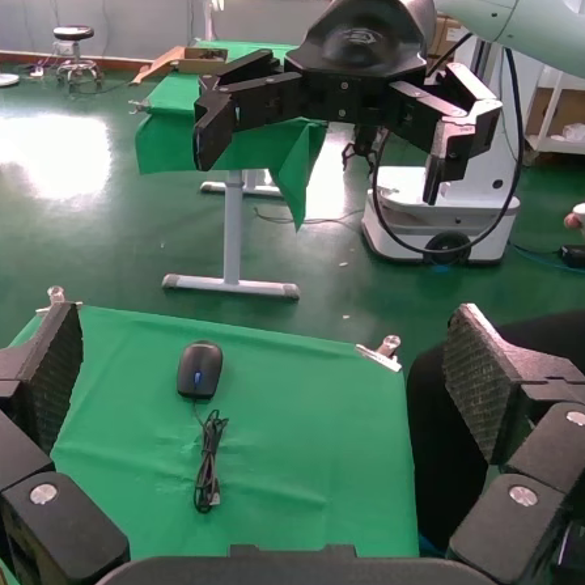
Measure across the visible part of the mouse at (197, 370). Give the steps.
True size ≈ 6.0 cm
Opposite edges: (178, 368), (219, 373)
Size in the image = sqrt((219 - 178)^2 + (373 - 368)^2) = 41 px
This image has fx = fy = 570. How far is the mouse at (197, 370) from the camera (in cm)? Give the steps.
Distance from the camera = focal length * true size / size in the image = 570 * 6.0 / 41 = 83.4 cm
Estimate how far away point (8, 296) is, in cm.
247.8
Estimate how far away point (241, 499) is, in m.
0.673
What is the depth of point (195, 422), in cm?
76.7
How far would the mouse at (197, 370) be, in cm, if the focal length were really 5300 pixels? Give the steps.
Distance from the camera = focal length * true size / size in the image = 5300 * 6.0 / 41 = 775.6 cm
